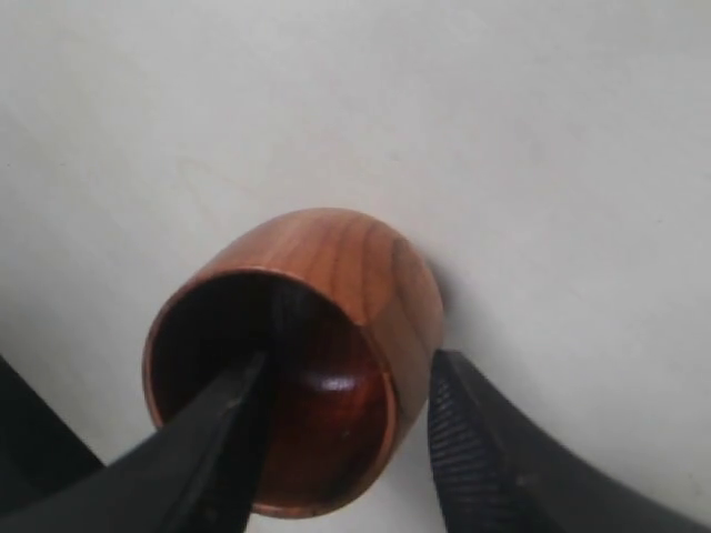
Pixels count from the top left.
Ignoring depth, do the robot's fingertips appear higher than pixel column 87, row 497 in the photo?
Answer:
yes
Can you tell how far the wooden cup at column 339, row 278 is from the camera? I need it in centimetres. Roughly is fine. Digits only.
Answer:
12
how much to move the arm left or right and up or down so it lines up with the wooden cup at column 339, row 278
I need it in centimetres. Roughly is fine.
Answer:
left: 0, up: 2
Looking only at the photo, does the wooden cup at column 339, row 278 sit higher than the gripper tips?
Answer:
yes
